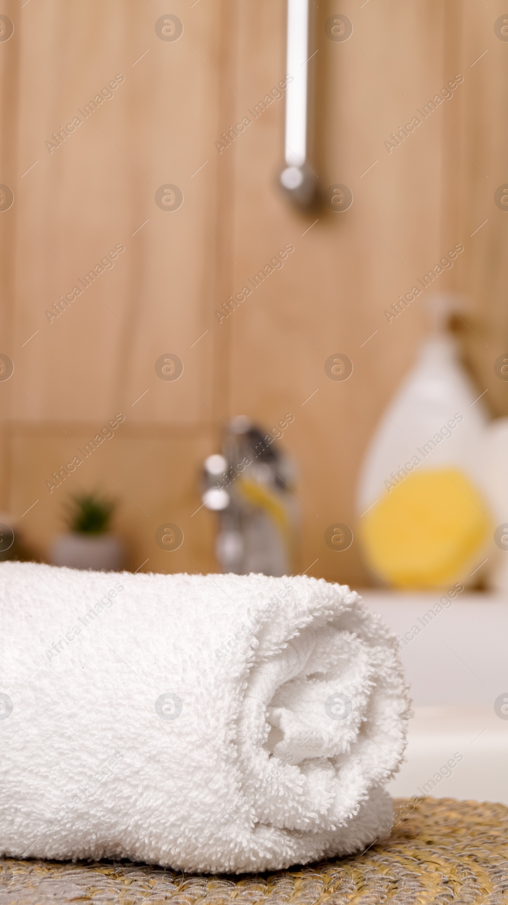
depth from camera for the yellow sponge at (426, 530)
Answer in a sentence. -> The z-distance from the camera to the yellow sponge at (426, 530) is 0.863 m.
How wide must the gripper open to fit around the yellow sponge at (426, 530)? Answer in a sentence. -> The width of the yellow sponge at (426, 530) is 0.089 m.
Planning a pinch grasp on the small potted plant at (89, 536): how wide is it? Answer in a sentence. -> The real width of the small potted plant at (89, 536) is roughly 0.055 m.
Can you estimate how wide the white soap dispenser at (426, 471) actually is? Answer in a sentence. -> A grasp on the white soap dispenser at (426, 471) requires a jaw opening of about 0.083 m.
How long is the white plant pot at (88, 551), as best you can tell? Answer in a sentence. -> At its longest, the white plant pot at (88, 551) measures roughly 0.054 m.
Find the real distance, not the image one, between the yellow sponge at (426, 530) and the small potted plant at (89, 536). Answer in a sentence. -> distance from the yellow sponge at (426, 530) to the small potted plant at (89, 536) is roughly 0.252 m
